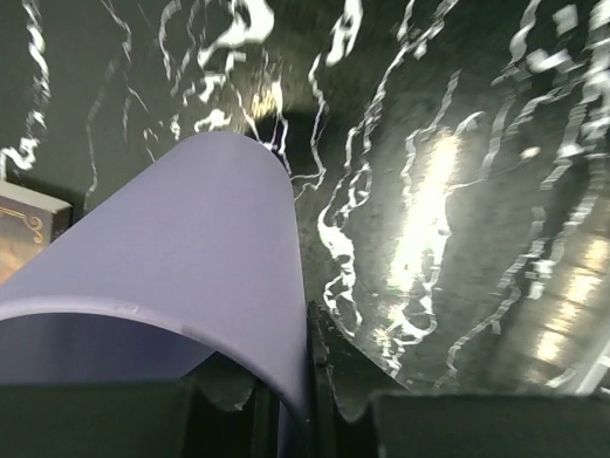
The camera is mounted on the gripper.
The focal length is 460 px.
How long would a straight line from the spot at (x=165, y=131) to the spot at (x=115, y=6) be? Measure in centimeters. 7.2
The spot at (x=39, y=247) is how far from the camera? Measure in centimeters. 28.9
Work out how far the spot at (x=115, y=6) is from the camera's viewpoint. Measure in centimeters. 25.9
The spot at (x=297, y=49) — depth? Measure in centimeters. 25.5
Could you estimate how far the spot at (x=165, y=131) is from the camera? Measure in centimeters. 27.8
Tell me how far into the scene the spot at (x=505, y=59) sits, measured from the camera. Measure in centimeters. 24.5
